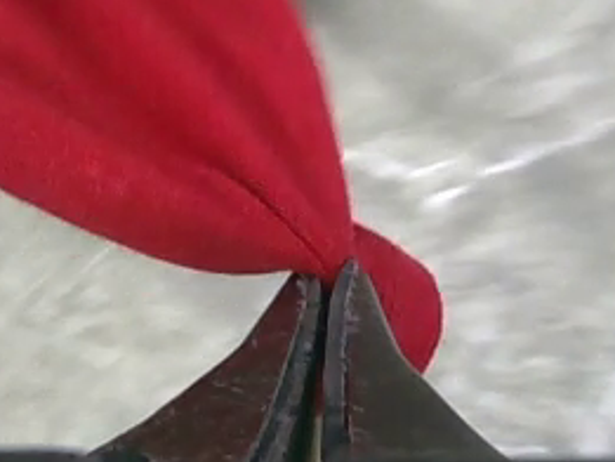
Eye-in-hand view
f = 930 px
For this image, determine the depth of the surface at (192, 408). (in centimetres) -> The distance from the camera to the surface at (192, 408) is 9.1cm.
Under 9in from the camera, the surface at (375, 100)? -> No.
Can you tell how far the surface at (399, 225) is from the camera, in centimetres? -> The surface at (399, 225) has a depth from the camera of 42.0cm.
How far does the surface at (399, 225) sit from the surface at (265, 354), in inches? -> The segment joining the surface at (265, 354) and the surface at (399, 225) has a length of 12.5in.
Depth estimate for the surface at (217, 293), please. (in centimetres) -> In this image, the depth of the surface at (217, 293) is roughly 40.4cm.
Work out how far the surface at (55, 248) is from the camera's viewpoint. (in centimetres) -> Measured from the camera, the surface at (55, 248) is 38.2cm away.
